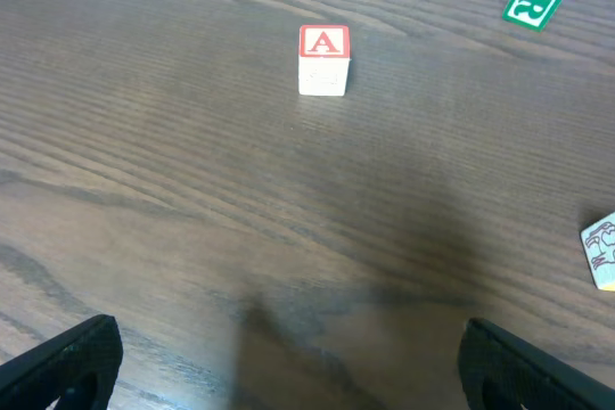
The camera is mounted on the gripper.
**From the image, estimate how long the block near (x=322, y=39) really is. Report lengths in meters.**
0.041 m.

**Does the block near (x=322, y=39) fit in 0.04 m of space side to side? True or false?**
True.

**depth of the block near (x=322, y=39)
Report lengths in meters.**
0.222 m.

